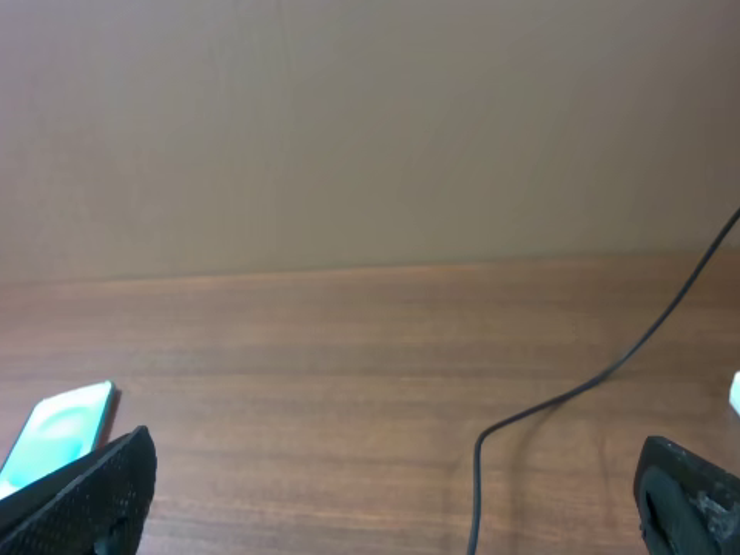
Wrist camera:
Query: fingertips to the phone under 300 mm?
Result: No.
